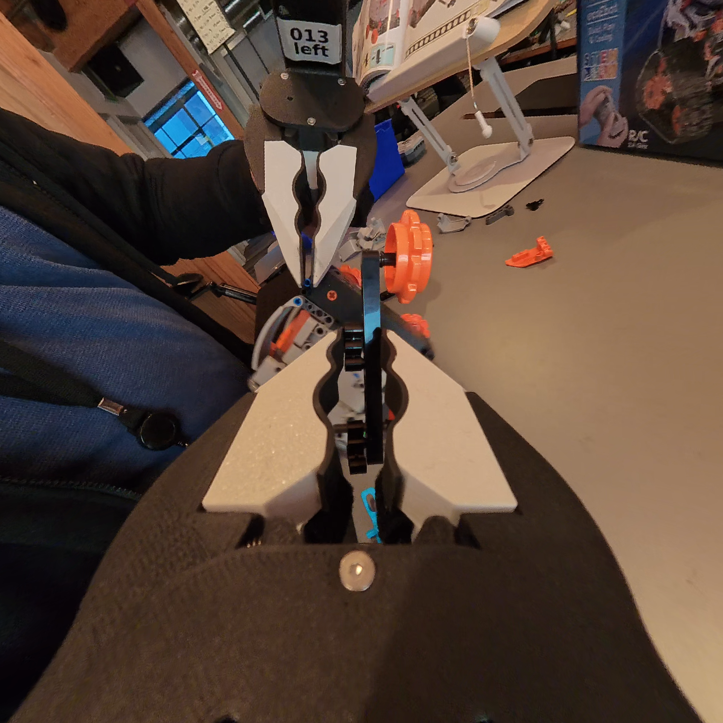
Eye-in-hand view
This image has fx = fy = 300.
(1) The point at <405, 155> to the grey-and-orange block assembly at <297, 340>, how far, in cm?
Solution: 67.2
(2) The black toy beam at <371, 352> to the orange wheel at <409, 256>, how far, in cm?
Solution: 4.4
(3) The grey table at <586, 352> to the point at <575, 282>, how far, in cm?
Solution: 7.8
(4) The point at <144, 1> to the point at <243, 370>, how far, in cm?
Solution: 516.8
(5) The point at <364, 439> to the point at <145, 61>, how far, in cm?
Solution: 686.2
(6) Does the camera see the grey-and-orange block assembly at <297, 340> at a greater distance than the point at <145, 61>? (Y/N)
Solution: N
